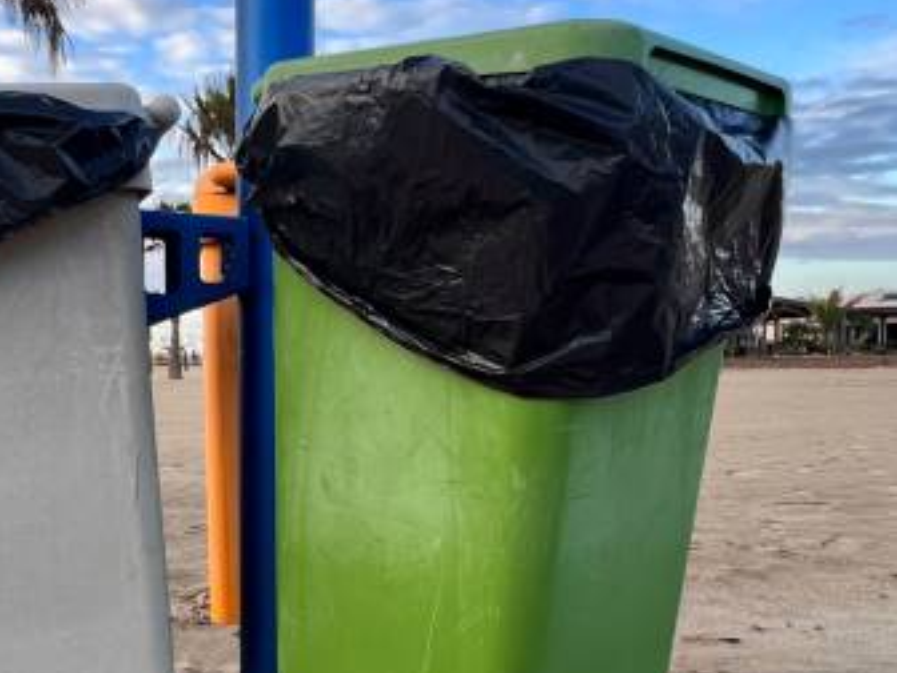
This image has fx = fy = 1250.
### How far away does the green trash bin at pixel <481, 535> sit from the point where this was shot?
approx. 105.6 centimetres

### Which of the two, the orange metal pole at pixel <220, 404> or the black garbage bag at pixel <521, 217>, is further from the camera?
the orange metal pole

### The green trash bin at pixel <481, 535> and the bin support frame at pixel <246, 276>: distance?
approx. 40.2 centimetres

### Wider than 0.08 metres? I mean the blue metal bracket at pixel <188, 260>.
yep

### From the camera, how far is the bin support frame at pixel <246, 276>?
approx. 129.8 centimetres

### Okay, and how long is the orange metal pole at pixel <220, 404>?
approx. 53.7 centimetres

